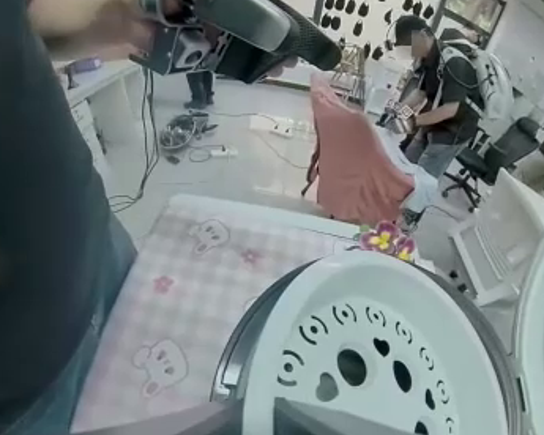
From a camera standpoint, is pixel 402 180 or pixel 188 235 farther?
pixel 402 180

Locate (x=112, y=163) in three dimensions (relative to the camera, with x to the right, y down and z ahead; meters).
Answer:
(-1.468, -0.579, 2.047)

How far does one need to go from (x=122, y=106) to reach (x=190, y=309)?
96.65 inches

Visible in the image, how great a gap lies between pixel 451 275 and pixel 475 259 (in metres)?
0.58

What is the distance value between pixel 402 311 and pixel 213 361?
0.928 ft

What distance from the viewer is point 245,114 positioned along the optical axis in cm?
291.4

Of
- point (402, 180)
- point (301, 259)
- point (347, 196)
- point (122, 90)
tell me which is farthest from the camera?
point (122, 90)

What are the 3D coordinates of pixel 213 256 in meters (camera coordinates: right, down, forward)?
(-0.113, 0.072, 0.448)

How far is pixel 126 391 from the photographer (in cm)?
25.2

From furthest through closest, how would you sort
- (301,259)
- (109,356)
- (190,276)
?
(301,259)
(190,276)
(109,356)

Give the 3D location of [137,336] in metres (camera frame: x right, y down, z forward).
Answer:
(-0.219, 0.181, 0.316)

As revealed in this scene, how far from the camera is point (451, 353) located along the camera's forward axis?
0.449 feet

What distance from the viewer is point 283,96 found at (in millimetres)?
3512

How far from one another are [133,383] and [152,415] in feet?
0.19

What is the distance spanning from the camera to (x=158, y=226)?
486mm

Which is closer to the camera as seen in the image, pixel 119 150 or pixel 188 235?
pixel 188 235

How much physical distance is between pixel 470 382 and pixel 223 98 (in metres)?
3.66

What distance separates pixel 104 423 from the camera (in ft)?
0.69

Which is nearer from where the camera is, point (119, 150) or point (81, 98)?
point (81, 98)

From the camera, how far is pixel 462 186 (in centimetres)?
230.9

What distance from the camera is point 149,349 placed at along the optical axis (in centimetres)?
30.5

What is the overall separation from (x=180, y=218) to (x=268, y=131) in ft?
7.65

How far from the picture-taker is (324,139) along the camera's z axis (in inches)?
48.81
